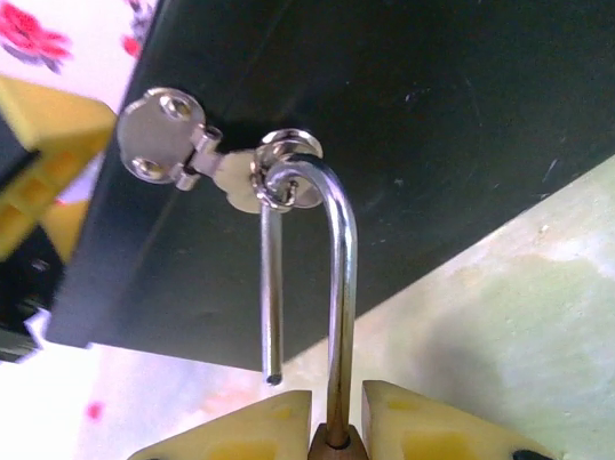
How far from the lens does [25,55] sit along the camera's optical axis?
655mm

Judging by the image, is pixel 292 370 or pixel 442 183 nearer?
pixel 442 183

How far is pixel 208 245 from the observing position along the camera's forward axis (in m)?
0.11

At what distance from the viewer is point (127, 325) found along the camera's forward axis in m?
0.14

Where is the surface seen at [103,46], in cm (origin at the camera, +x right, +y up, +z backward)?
(-28.8, 26.1, -64.1)

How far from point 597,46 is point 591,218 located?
35 millimetres

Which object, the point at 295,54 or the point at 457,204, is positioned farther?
the point at 457,204

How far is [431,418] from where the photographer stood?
0.240 feet

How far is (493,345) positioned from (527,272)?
18mm

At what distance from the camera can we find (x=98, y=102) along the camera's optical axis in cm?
16.7

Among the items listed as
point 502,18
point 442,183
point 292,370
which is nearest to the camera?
point 502,18

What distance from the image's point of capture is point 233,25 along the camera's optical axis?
0.06 metres

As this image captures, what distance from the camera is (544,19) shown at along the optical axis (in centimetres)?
6.2

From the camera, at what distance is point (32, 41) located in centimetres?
63.7

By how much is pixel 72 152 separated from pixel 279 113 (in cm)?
10.5

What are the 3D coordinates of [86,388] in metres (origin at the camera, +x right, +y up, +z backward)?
(-0.319, -0.230, -0.652)

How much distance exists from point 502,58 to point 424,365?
77 mm
